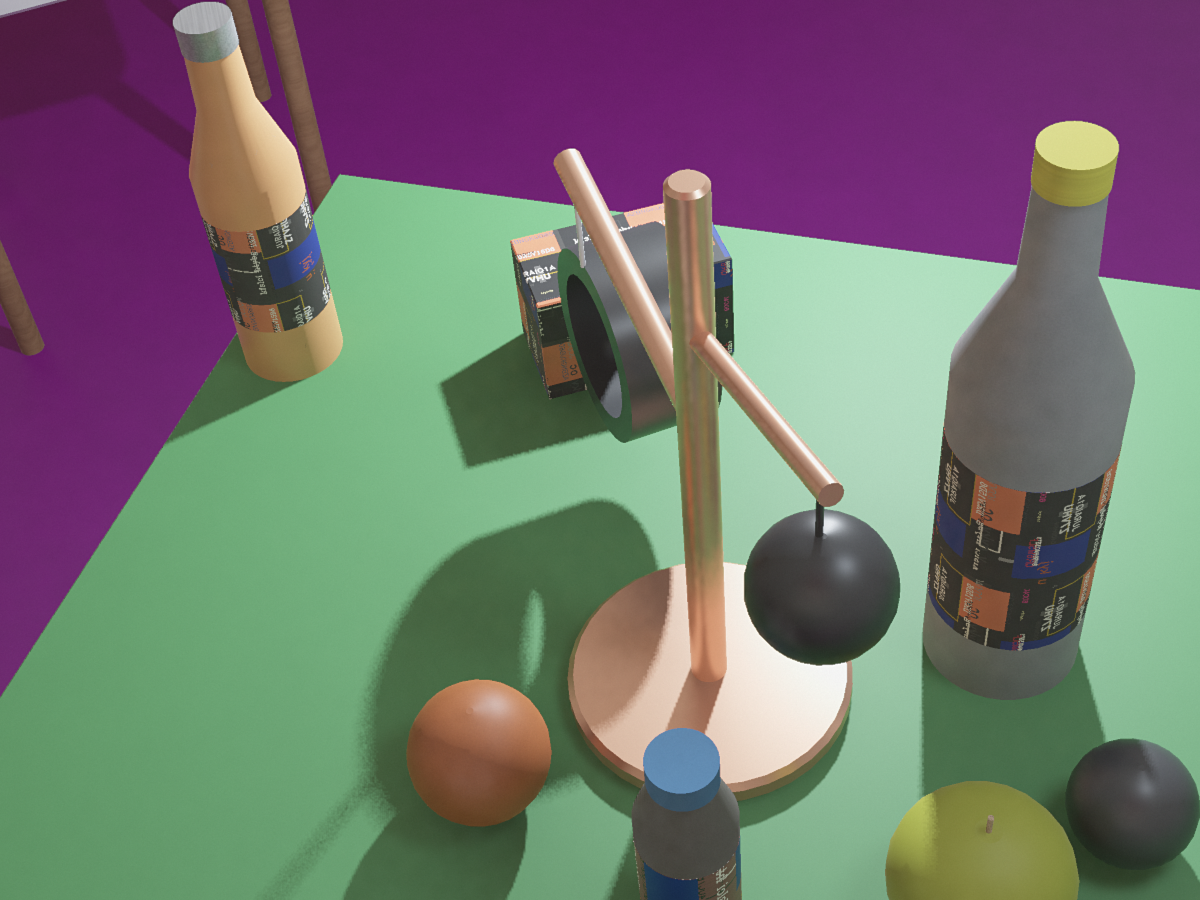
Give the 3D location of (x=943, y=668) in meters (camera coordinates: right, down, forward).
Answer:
(0.168, 0.107, 0.833)

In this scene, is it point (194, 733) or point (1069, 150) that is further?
point (194, 733)

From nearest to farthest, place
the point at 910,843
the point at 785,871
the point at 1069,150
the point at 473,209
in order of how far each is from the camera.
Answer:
the point at 1069,150 < the point at 910,843 < the point at 785,871 < the point at 473,209

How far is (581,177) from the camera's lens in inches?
30.41

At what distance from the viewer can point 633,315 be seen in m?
0.733

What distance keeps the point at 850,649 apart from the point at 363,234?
23.69 inches

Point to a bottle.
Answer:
[255,208]

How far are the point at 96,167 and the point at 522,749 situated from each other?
1726 mm

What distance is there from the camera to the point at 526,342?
1025 millimetres

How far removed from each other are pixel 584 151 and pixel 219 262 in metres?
1.307

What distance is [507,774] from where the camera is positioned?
0.756 m

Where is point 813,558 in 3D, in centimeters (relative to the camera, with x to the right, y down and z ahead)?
(7.4, 3.8, 59.3)

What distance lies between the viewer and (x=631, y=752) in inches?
31.60

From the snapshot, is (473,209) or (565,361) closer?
(565,361)

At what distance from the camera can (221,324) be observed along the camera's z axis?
2040 millimetres

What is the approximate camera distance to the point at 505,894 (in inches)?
30.38

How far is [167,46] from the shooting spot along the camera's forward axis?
2473 mm

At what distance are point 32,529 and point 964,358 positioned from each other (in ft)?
4.473
